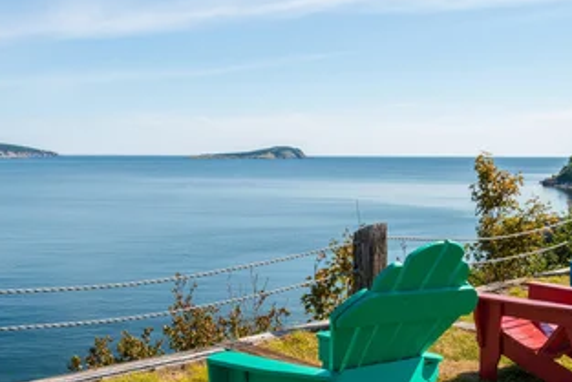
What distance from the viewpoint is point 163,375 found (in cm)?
557

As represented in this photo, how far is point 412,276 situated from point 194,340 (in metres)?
6.27

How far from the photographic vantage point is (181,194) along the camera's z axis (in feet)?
226

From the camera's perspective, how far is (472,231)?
33.4 metres

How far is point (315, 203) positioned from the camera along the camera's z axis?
5775 cm

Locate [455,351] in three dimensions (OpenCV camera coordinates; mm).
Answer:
(1499, 1427, 6546)

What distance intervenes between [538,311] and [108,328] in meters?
12.5

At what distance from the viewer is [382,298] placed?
3194mm

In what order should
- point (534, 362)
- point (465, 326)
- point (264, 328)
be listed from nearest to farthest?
1. point (534, 362)
2. point (465, 326)
3. point (264, 328)

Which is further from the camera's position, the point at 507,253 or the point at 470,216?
the point at 470,216

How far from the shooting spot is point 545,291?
18.0ft

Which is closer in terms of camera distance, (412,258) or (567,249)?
(412,258)

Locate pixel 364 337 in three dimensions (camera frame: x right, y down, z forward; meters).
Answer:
(0.35, 0.65, 3.28)

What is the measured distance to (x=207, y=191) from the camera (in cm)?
7602

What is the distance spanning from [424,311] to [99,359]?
7081 mm

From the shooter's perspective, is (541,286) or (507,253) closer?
(541,286)

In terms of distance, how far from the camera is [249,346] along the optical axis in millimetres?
6225

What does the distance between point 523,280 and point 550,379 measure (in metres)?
4.49

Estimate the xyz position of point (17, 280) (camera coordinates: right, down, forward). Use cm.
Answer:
(-815, 272, 2183)

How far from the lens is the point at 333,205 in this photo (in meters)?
55.7

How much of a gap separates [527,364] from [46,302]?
15959 millimetres

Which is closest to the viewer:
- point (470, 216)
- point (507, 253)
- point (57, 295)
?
point (507, 253)

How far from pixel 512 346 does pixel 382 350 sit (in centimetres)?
241
